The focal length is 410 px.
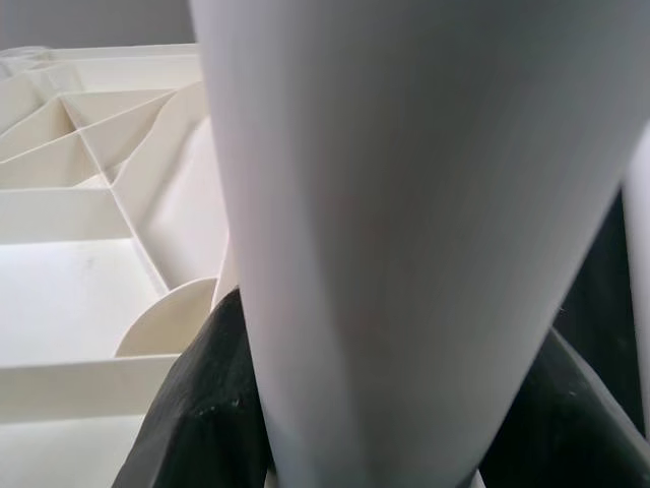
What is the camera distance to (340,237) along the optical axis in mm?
53

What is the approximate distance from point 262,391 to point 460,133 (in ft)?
0.147

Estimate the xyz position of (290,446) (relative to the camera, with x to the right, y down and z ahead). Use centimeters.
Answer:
(-0.5, 3.1, 6.1)

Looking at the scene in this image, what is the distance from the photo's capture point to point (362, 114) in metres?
0.045

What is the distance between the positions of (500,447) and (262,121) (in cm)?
5.7

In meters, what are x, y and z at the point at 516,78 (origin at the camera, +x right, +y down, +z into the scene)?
(0.020, -0.017, 0.043)

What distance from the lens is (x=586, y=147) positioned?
4.8 centimetres

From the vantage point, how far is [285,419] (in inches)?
2.35

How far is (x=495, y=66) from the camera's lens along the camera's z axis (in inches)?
1.64

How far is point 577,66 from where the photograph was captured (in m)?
0.043

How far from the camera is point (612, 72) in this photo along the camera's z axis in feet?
0.144

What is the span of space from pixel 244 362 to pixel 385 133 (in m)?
0.038

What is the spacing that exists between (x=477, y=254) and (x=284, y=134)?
0.094 ft

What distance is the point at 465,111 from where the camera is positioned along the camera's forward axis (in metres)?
0.044

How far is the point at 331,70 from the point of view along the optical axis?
45 mm

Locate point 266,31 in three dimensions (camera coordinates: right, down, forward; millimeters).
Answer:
(-6, -23, 45)

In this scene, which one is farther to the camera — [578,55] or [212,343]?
[212,343]
